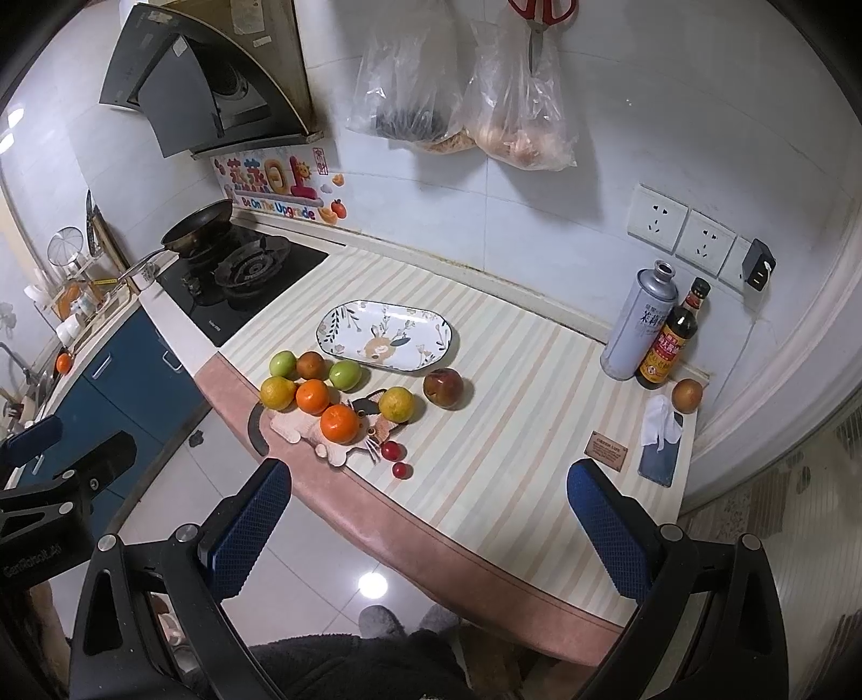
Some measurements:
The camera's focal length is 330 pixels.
gripper aperture needed for the red apple at (443, 386)?
6.4 centimetres

How distant is the empty oval floral plate at (386, 335) from the canister at (639, 323)?
48.0 centimetres

Range to the red apple at (443, 386)?
53.4 centimetres

The canister at (639, 323) — depth?
47.1 centimetres

Report the depth value at the empty oval floral plate at (386, 335).
67.3 centimetres

